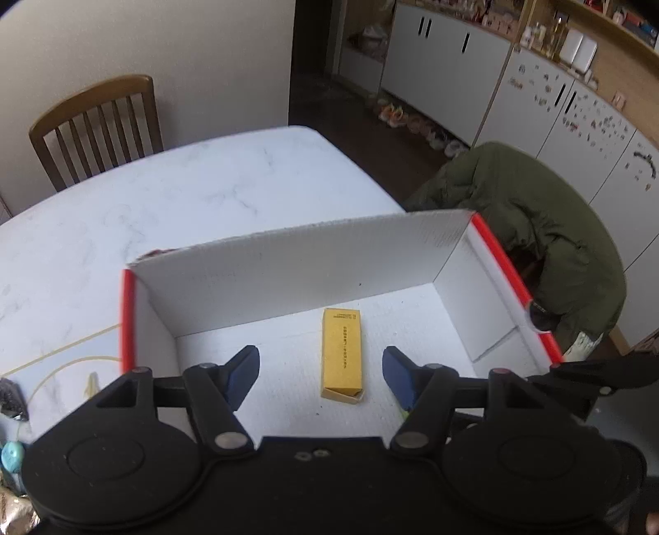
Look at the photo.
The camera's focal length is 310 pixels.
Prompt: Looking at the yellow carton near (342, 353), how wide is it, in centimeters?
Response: approx. 3.2 cm

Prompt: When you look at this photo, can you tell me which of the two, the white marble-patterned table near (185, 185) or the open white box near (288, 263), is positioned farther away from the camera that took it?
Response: the white marble-patterned table

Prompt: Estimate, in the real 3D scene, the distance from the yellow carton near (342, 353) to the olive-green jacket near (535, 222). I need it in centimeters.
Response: approx. 54.5 cm

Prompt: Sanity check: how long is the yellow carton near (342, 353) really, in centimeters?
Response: approx. 7.7 cm

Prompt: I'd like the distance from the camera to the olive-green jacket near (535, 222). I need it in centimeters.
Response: approx. 52.4 cm

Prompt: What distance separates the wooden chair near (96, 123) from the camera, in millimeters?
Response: approx. 700 mm

